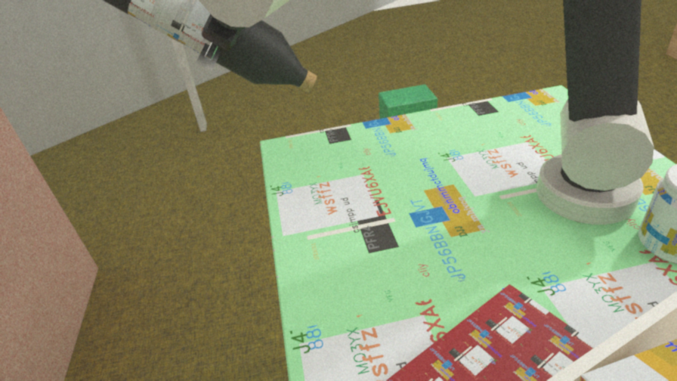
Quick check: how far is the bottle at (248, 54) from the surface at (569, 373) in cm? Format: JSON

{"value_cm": 55.3}

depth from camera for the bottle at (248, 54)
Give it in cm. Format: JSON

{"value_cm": 64.6}

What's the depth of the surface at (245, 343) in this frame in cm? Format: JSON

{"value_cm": 159.3}

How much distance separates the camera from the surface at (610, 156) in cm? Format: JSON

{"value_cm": 52.3}

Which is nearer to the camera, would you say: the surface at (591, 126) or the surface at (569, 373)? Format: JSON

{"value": "surface at (569, 373)"}

